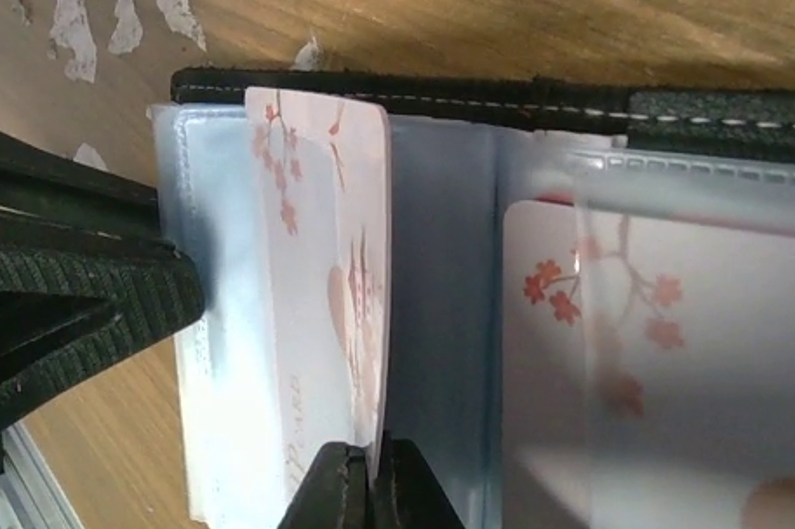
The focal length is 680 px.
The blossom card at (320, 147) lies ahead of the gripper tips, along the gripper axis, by 2 cm.
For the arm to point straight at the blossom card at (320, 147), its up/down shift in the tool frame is 4 cm up.
